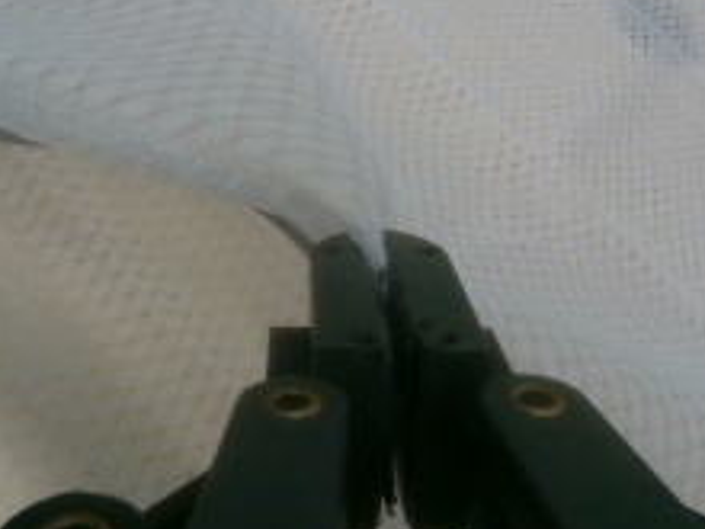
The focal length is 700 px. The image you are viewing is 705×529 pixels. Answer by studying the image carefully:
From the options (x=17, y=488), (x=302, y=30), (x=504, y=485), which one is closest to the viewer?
(x=504, y=485)

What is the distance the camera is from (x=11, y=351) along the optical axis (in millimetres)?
174

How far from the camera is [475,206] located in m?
0.26

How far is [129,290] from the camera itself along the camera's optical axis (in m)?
0.19

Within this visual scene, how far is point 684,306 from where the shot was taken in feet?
0.91

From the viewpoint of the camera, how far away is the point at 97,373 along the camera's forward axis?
0.18 meters

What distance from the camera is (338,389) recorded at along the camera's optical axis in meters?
0.07

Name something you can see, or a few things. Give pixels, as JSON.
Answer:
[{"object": "mesh bag", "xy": [668, 145]}]

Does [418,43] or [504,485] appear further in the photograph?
[418,43]

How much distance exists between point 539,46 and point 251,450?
11.40 inches

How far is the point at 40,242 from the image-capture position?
188 mm

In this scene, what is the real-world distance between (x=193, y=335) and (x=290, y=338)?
0.342ft

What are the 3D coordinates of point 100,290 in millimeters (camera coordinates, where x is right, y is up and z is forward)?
(-70, -7, 188)

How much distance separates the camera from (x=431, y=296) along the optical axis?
0.303 feet

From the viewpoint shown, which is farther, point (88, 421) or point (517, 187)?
point (517, 187)

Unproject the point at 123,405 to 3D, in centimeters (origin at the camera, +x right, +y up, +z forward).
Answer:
(-6.0, -3.7, 17.9)

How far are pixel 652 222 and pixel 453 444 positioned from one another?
242mm

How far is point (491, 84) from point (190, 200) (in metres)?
0.15
